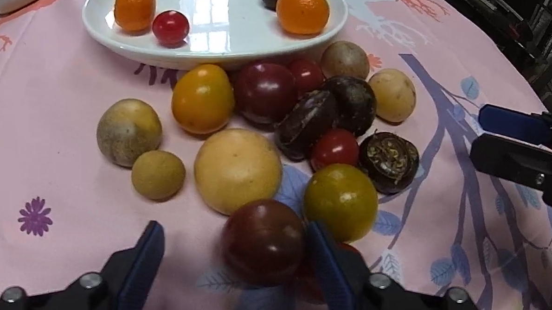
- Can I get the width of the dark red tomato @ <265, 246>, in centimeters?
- 3.6 centimeters
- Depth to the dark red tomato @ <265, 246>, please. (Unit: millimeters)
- 110 millimeters
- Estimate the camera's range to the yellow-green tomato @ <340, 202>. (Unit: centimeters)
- 12.3 centimeters
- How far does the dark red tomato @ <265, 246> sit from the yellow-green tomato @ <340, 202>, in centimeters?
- 4.1 centimeters
